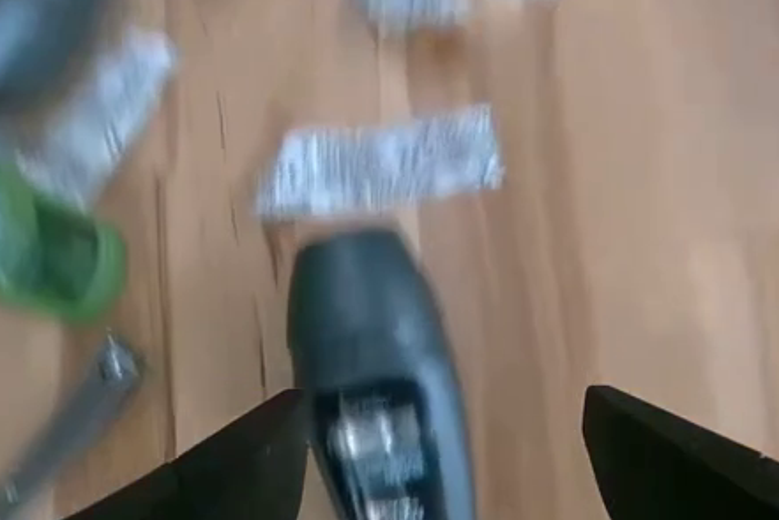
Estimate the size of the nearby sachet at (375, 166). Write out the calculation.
True size ≈ 8.5 cm
Opposite edges: (261, 183), (499, 148)
Size in pixels = √((499 - 261)² + (183 - 148)²) = 241 px
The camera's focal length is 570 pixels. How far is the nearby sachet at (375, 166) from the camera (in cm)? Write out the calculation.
Depth = focal length · true size / size in pixels = 570 · 8.5 / 241 = 20.1 cm
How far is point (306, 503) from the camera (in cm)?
18.5
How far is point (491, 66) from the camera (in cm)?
20.6
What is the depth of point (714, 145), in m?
0.19
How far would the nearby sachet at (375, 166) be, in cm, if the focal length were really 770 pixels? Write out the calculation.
Depth = focal length · true size / size in pixels = 770 · 8.5 / 241 = 27.2 cm
